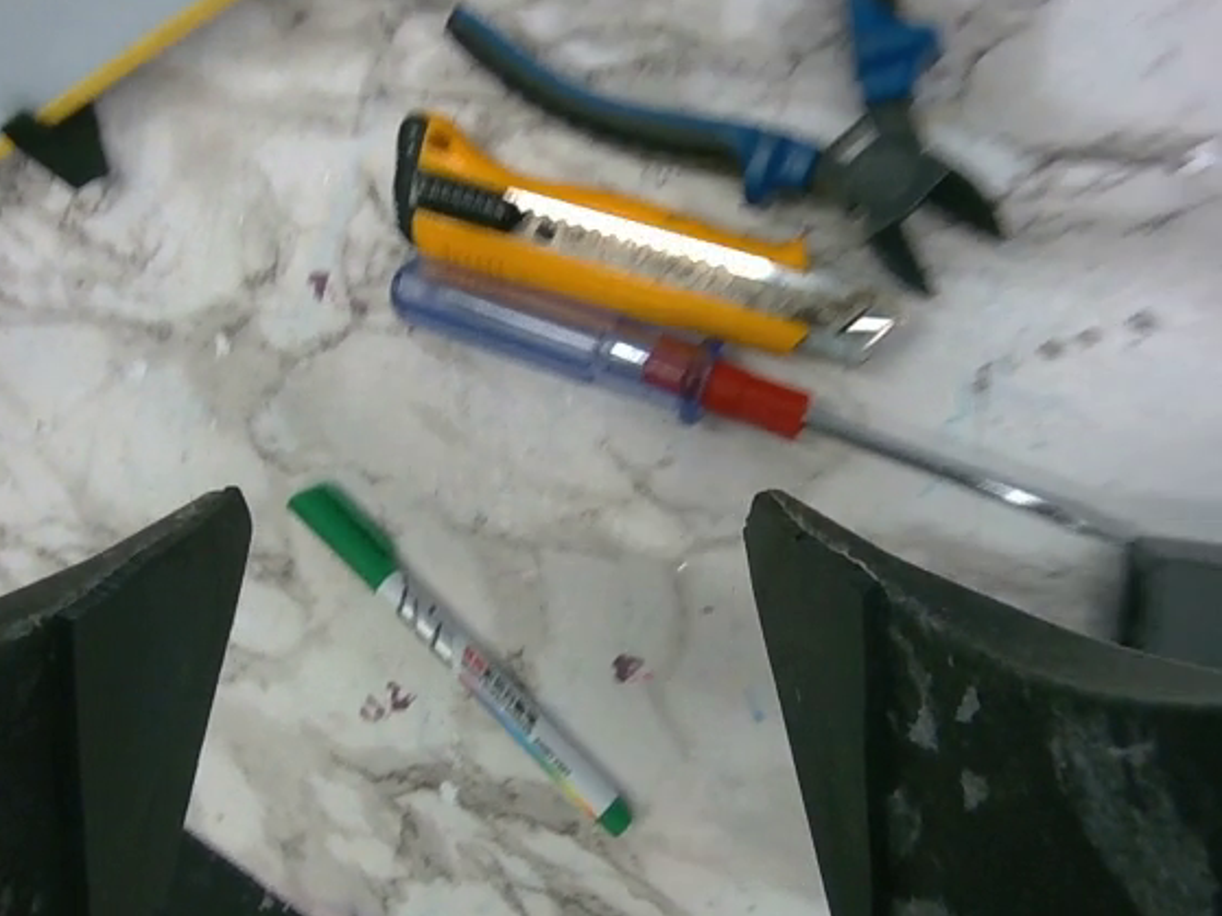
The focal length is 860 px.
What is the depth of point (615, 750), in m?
0.248
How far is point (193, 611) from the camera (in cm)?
12.6
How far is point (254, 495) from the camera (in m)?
0.293
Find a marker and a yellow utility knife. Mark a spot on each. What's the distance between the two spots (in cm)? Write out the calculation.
Marker: at (344, 527), depth ≈ 27.0 cm
Yellow utility knife: at (626, 254), depth ≈ 22.3 cm
Offset in the image plane ≈ 11.4 cm
Depth offset = 27.0 - 22.3 = 4.7 cm
Straight-line distance = sqrt(offset in the image plane^2 + depth offset^2) = sqrt(11.4^2 + 4.7^2) = 12.3 cm
